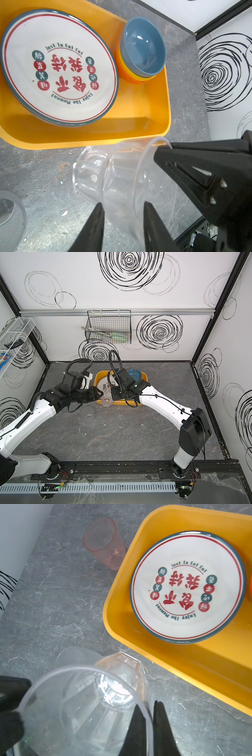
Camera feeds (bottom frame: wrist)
Query: Estimate how far from the lens the spot at (224, 519) is. No need to be exact.
Result: 0.21 metres
Query: How far back from the lens is the spot at (155, 733)? No need to be exact.
Result: 0.07 metres
Query: Would the spot at (46, 547) be more than 0.3 metres from the camera in this shot?
Result: yep
Query: Estimate how far from the lens the spot at (248, 647) is. No need to be exact.
Result: 0.21 metres
Query: Estimate depth: the spot at (33, 652). No need to be exact.
Result: 0.42 metres
Query: distance from camera to the spot at (91, 649)? No need to be exact.
Result: 0.35 metres
